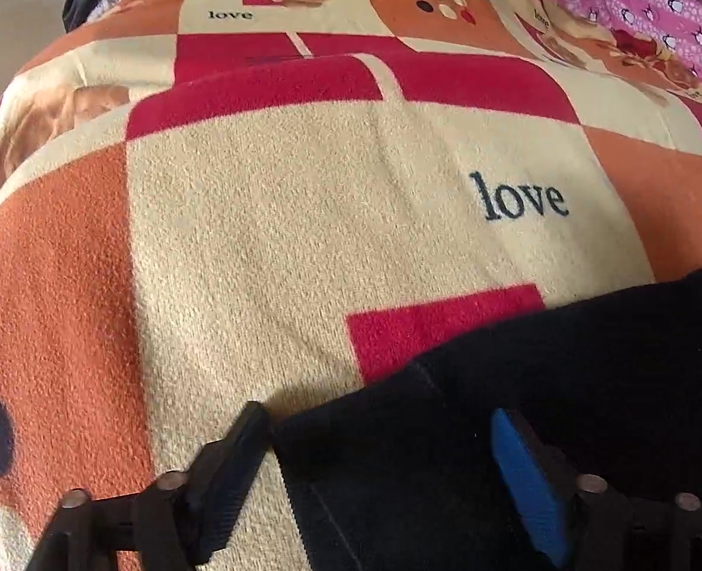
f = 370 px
**Depth difference? the spot at (198,181) vs. the spot at (494,391).**
Roughly 2.6 centimetres farther from the camera.

**Now find how far the checked blanket at (266,259) is from the spot at (609,368).**
Estimated: 14.5 centimetres.

**What's the distance from my viewpoint to the dark pants at (623,378)?**
Maybe 11.7 centimetres.

**distance the spot at (372,338) and the dark pants at (623,378)**
It comes to 10.7 centimetres.

**Distance from the spot at (587,491) to the spot at (227,310)?**
Looks like 12.6 centimetres.

**Measured from the camera, is the spot at (587,491) farther than the spot at (662,295)? Yes or no?**
no

**At what distance from the camera does the checked blanket at (266,259) appear?**
Roughly 13.7 centimetres.

